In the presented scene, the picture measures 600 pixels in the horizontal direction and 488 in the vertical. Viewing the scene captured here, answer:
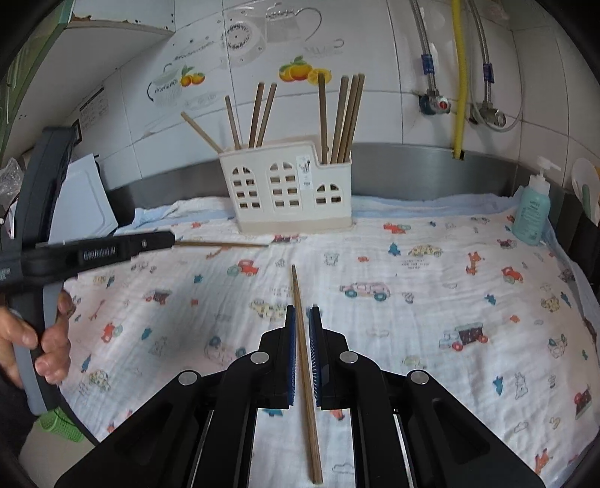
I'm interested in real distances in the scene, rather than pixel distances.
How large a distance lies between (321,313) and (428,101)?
0.42 meters

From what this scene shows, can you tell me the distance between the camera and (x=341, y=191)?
318mm

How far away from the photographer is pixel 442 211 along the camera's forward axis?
0.37 meters

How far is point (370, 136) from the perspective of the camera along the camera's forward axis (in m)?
0.39

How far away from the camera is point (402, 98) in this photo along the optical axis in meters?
0.33

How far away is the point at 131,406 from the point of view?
5.61 inches

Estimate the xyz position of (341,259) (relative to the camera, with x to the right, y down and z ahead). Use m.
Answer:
(0.054, 0.005, 0.295)

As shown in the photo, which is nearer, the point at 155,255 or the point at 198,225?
the point at 155,255

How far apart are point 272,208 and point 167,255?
20.4cm

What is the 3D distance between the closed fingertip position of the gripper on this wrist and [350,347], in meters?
0.09

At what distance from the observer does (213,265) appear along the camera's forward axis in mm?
318

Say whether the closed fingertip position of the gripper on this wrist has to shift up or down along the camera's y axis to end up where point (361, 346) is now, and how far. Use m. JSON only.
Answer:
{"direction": "down", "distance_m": 0.045}

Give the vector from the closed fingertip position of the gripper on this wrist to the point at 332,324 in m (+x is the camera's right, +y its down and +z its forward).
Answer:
(0.031, 0.030, 0.085)

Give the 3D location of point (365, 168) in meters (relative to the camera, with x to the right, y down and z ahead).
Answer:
(0.128, -0.166, 0.408)

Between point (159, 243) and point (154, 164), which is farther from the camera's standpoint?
point (154, 164)

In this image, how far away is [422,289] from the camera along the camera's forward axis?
0.23 m

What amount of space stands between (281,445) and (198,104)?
1.882ft

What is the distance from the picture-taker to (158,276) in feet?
1.02

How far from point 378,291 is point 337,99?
13.95 inches

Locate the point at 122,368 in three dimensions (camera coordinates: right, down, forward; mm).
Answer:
(-198, 126, 179)

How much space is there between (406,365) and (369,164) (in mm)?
359

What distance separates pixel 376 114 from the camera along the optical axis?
1.196ft

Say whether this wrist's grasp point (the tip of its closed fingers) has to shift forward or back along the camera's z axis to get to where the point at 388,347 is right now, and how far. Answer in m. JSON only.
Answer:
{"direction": "forward", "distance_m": 0.055}

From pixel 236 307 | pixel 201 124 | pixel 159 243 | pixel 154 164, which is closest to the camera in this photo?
pixel 159 243

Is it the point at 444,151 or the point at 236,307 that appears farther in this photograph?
the point at 444,151

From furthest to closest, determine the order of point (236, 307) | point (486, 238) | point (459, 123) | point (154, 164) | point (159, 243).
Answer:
point (154, 164)
point (459, 123)
point (486, 238)
point (236, 307)
point (159, 243)

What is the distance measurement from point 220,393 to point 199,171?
0.51m
